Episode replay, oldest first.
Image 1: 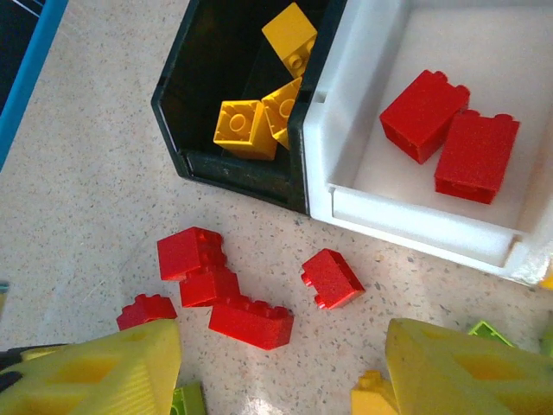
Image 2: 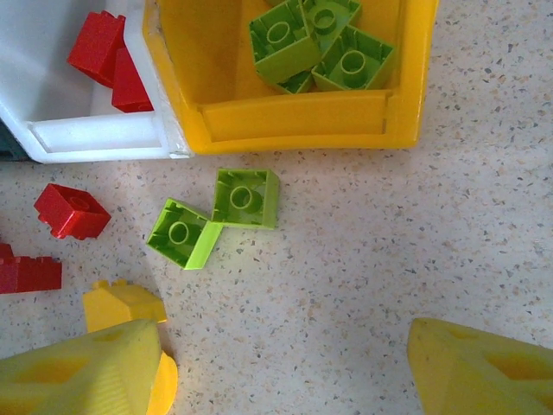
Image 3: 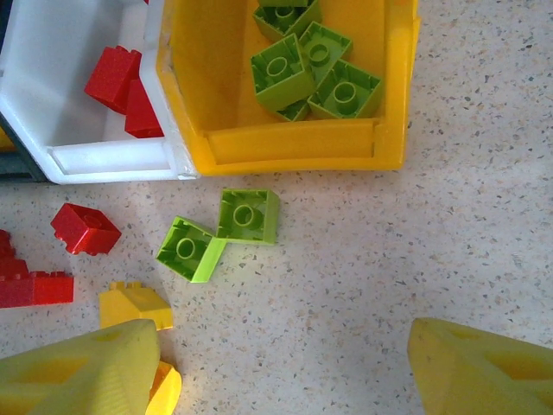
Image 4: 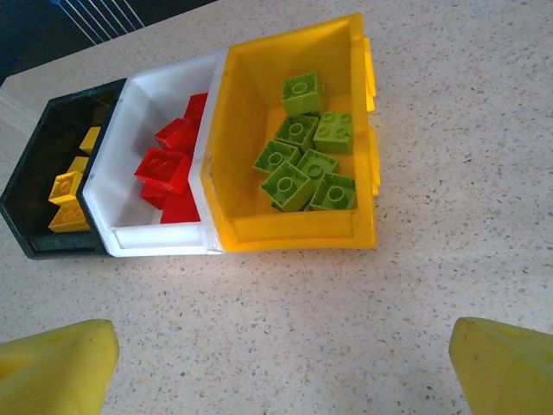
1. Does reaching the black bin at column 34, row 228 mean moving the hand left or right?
Left
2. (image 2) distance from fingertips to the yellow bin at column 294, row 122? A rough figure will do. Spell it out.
Eleven centimetres
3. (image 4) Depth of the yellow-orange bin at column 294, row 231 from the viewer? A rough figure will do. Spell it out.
Twenty-five centimetres
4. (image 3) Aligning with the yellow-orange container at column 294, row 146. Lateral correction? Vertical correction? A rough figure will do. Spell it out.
Right by one centimetre / up by two centimetres
